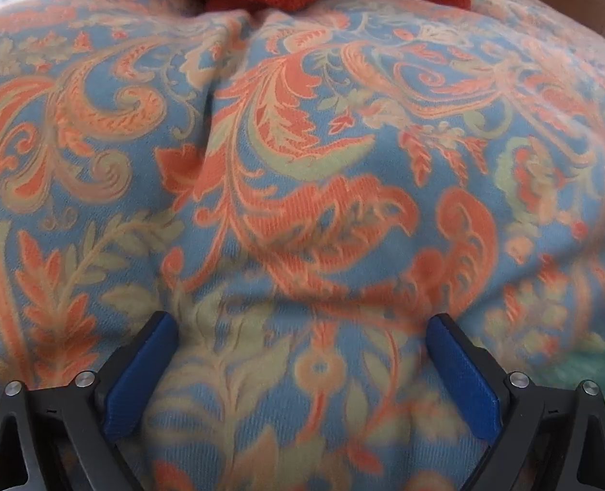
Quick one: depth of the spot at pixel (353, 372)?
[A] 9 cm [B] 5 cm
A
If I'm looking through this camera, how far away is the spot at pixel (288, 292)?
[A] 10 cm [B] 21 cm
A
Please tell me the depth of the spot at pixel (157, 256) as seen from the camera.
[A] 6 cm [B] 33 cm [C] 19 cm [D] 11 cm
D
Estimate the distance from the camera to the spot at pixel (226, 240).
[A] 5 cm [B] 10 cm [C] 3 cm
B
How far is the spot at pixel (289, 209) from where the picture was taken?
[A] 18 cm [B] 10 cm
B
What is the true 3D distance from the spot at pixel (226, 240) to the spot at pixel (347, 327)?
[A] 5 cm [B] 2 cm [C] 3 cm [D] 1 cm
A
